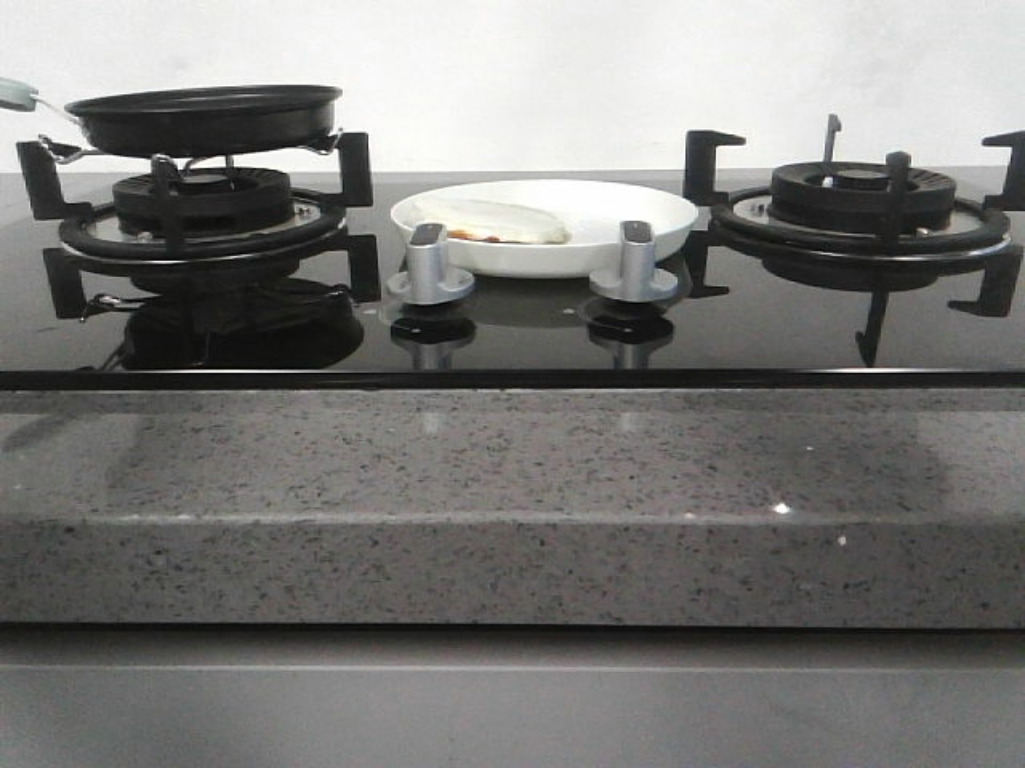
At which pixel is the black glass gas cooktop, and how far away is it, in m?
(526, 322), 0.411 m
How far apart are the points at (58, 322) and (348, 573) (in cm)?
77.4
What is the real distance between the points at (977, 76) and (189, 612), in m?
0.823
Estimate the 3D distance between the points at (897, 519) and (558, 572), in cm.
10.1
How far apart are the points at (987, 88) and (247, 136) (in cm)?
68.9
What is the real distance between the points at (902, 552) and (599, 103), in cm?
61.7
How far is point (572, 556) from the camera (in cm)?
23.6
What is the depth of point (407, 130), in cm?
77.4
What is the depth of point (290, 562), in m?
0.238
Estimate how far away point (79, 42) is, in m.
0.753
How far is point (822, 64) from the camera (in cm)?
74.7
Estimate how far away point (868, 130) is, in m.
0.766
